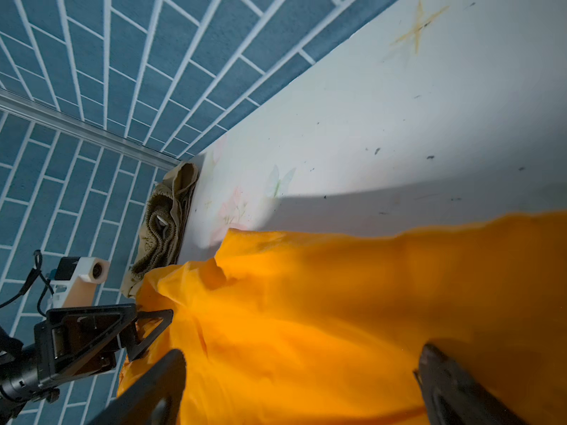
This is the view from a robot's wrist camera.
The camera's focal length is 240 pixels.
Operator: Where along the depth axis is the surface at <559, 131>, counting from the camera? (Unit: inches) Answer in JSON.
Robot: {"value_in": 3.3}
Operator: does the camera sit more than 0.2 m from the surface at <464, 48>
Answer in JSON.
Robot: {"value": false}
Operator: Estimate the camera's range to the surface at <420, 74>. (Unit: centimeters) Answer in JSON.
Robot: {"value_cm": 13.9}
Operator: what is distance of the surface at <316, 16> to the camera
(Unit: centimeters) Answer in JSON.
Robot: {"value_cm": 22.8}
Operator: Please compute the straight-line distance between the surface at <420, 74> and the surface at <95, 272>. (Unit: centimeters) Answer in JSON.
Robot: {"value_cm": 41.9}
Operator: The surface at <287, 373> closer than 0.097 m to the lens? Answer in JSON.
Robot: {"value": false}
